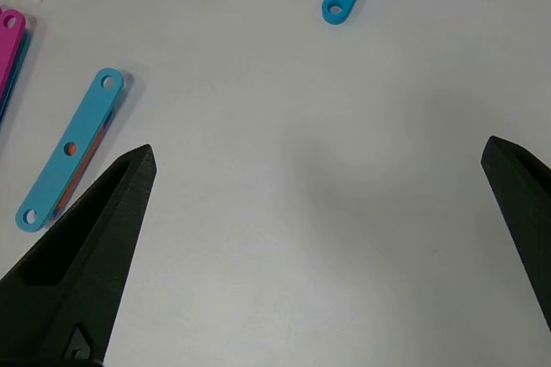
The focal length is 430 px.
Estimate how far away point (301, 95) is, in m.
0.28
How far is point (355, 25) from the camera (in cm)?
27.8
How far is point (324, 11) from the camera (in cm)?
27.4
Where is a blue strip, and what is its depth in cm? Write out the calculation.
Location: (97, 104)
Edges: (25, 231), (117, 71)
Size in the image = sqrt((117 - 25)**2 + (231 - 71)**2) = 185 px
Actual size ~ 11.7 cm
Distance = focal length * actual size / size in the image = 430 * 11.7 / 185 = 27.2 cm
